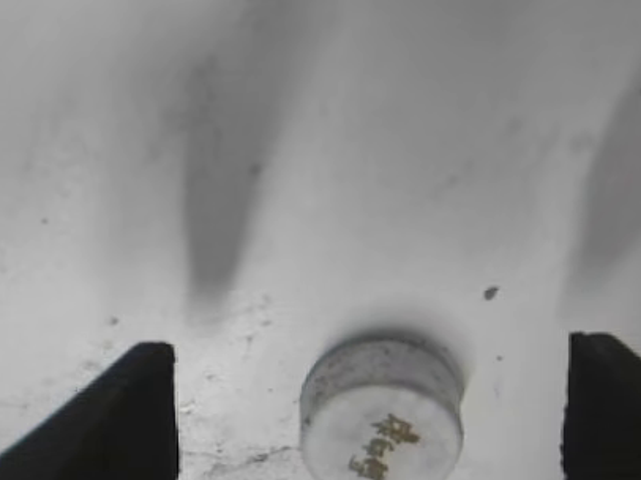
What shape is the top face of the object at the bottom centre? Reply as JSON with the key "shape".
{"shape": "round"}

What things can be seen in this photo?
A round cap-like object, a pale surface, and two dark gripper fingers

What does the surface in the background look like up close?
It is pale grey with scattered dark specks and smudges.

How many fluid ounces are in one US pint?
16 fluid ounces

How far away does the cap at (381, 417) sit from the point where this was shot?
Around 13.1 centimetres.

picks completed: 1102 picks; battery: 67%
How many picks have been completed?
1102 picks

